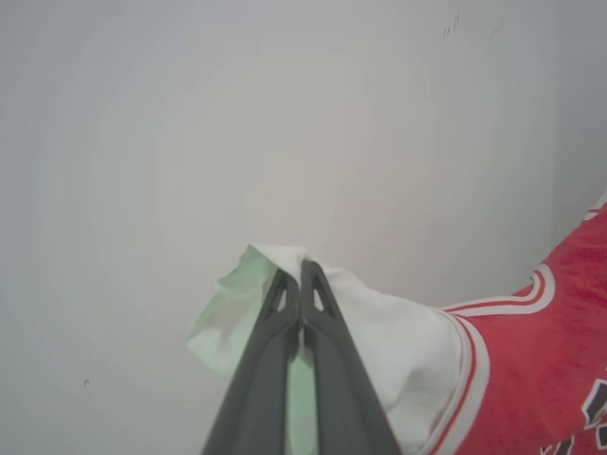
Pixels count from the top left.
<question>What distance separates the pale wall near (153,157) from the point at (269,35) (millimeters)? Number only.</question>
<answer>210</answer>
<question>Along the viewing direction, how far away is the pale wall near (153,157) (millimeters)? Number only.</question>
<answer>347</answer>
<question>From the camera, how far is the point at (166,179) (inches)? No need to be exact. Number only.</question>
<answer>14</answer>
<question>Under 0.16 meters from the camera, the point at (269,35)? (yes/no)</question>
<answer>no</answer>
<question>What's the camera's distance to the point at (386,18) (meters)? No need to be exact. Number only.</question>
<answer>0.44</answer>
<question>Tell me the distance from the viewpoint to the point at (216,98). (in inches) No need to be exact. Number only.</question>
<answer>15</answer>
